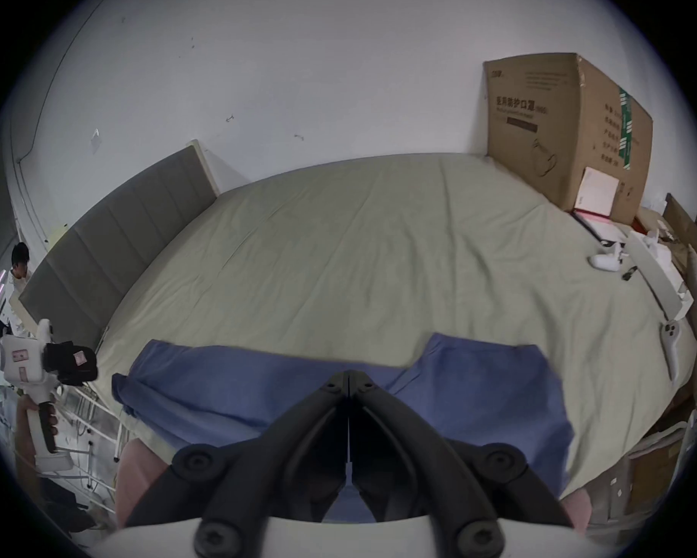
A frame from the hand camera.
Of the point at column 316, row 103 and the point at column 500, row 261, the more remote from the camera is the point at column 316, row 103.
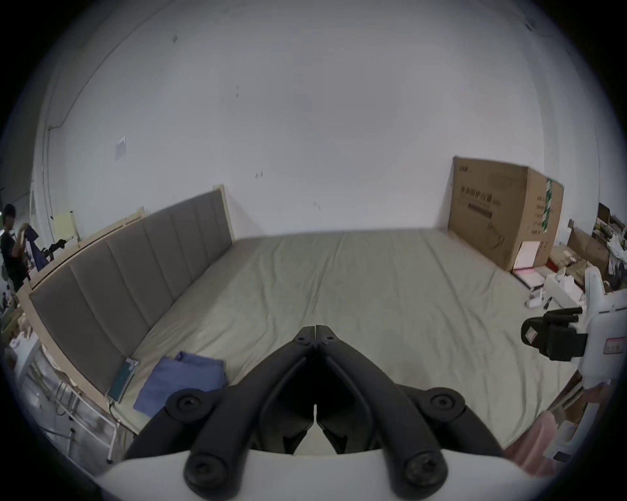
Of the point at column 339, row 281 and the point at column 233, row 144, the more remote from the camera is the point at column 233, row 144.
